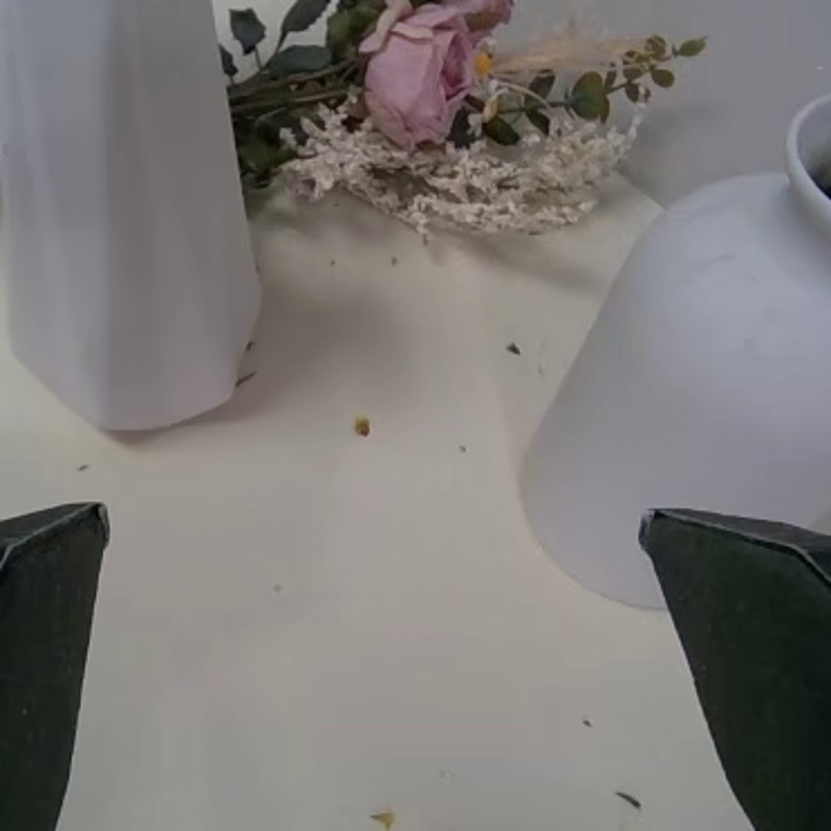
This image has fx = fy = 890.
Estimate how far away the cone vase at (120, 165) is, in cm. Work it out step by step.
Real size ≈ 5.9 cm
Endpoints: (1, 174), (236, 158)
Size in pixels = √((236 − 1)² + (174 − 158)²) = 236 px
Depth = focal length × real size / size in pixels = 890 × 5.9 / 236 = 22.2 cm
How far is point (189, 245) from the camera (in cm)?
23.3
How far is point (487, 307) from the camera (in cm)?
34.3
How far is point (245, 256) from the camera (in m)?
0.259
